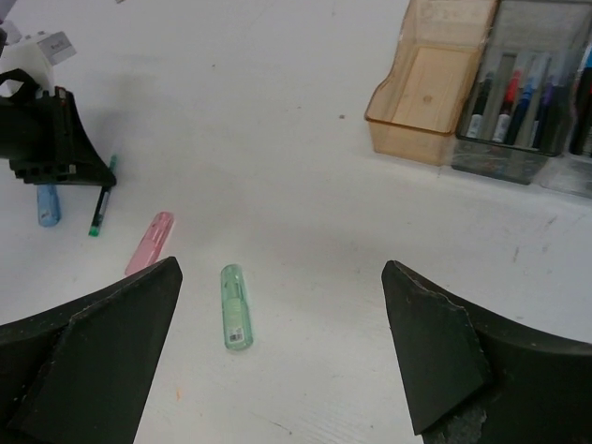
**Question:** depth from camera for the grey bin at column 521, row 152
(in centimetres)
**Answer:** That's 29.5 centimetres.

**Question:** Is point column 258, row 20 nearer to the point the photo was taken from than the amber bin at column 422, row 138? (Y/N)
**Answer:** N

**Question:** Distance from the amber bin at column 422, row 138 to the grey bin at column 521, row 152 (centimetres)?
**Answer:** Around 7.9 centimetres.

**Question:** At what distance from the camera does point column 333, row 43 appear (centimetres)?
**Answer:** It's roughly 46.2 centimetres from the lens.

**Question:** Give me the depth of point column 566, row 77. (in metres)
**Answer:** I'd say 0.348 metres.

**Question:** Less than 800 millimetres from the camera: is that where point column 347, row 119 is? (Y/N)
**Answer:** Y

